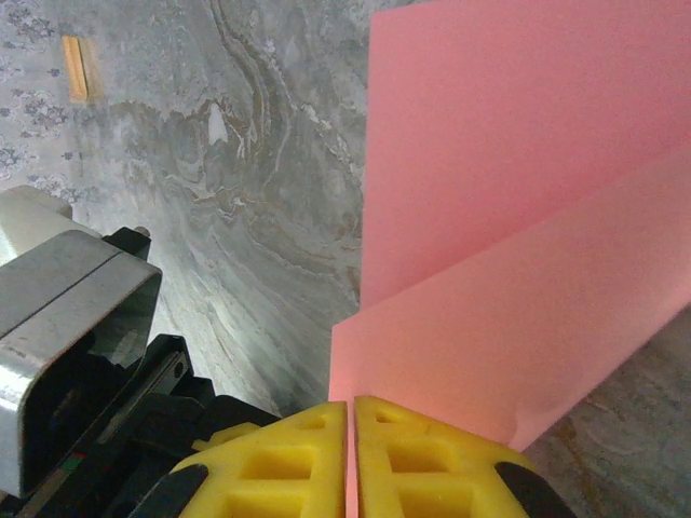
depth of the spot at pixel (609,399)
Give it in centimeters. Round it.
7 cm
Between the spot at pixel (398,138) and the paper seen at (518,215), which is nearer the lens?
the paper seen at (518,215)
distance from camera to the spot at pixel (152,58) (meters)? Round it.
0.25 m
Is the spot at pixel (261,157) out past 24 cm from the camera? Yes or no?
no
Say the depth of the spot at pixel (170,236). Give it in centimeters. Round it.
27 cm
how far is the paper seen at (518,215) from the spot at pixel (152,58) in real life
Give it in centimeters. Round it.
25 cm
